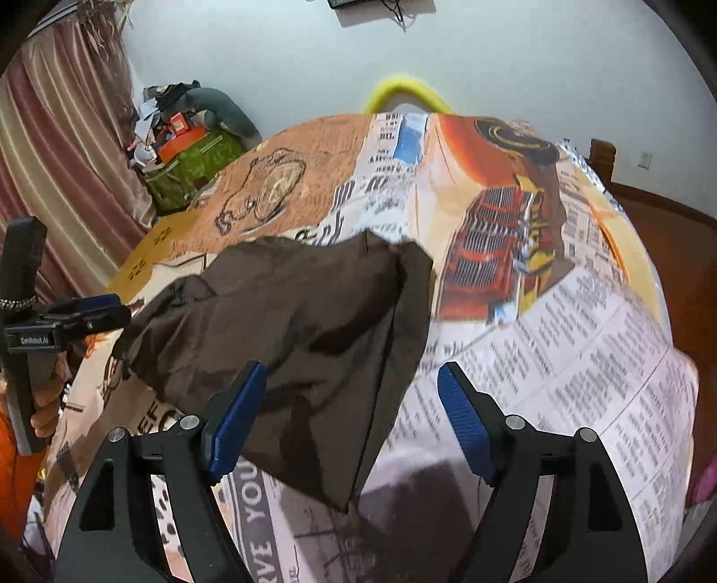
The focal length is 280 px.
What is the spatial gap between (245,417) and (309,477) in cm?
6.7

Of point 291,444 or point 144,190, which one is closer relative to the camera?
point 291,444

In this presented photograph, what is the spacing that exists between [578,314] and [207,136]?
1680 millimetres

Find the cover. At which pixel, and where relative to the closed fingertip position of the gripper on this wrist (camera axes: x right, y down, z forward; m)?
[560, 315], offset (0.127, -0.025, 0.003)

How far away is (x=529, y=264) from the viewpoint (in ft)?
0.53

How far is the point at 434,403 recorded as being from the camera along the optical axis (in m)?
0.14

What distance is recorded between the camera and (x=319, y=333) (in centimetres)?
15.7

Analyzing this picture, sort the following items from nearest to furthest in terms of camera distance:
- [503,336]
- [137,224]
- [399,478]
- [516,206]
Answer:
[399,478]
[503,336]
[516,206]
[137,224]

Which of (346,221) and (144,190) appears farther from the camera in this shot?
(144,190)

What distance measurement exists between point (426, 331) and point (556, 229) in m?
0.21

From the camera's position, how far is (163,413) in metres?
0.17

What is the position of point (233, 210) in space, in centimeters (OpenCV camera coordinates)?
(-24.1, -17.5, 51.0)

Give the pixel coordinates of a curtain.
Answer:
(58, 157)

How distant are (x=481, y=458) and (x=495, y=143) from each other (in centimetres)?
45.0

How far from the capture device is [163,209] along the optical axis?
4.718 feet

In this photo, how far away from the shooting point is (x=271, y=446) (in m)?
0.13

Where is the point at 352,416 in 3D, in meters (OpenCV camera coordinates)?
(0.001, 0.063, 0.135)

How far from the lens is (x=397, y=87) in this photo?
3.099 feet

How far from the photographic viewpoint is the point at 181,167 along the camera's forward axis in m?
1.13
